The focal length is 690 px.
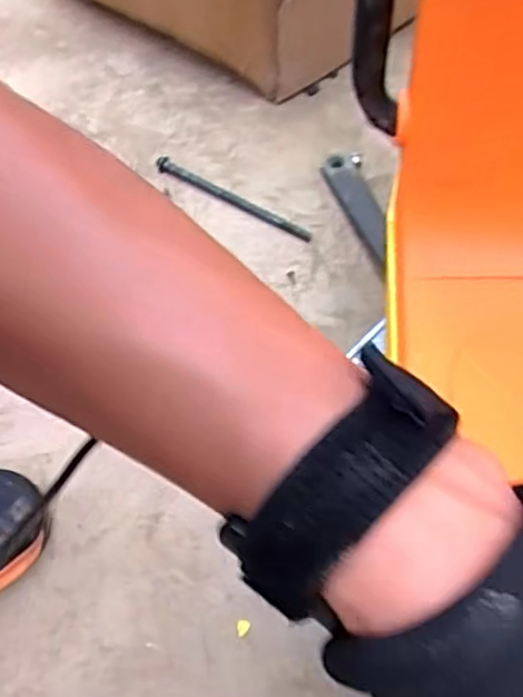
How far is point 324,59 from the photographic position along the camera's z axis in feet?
2.684

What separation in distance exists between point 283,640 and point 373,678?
1.307 feet

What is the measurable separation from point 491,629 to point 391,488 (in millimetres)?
32

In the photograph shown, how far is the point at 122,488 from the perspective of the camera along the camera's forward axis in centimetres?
55.8

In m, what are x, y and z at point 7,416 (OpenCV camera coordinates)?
(-0.224, 0.061, 0.585)

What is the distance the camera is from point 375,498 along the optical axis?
0.472ft

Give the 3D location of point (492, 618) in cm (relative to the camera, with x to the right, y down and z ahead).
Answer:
(4.4, 5.2, 13.4)

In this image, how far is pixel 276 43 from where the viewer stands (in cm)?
77.6

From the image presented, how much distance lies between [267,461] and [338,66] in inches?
30.58

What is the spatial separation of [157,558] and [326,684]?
0.517 feet

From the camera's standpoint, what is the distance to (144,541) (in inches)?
21.42

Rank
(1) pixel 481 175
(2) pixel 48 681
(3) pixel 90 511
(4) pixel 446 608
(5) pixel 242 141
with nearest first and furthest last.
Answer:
1. (4) pixel 446 608
2. (1) pixel 481 175
3. (2) pixel 48 681
4. (3) pixel 90 511
5. (5) pixel 242 141

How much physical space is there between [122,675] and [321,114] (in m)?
0.631

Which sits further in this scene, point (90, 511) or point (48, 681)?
point (90, 511)

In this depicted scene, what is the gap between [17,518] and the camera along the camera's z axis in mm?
497

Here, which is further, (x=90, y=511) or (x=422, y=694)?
(x=90, y=511)

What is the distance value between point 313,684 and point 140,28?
2.535ft

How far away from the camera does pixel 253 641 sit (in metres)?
0.511

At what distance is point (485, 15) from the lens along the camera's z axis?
0.374m

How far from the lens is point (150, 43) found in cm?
87.0

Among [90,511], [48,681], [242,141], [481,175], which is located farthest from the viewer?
[242,141]

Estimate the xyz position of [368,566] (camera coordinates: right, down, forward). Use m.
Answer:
(0.022, 0.045, 0.143)

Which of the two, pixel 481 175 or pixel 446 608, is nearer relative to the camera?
pixel 446 608
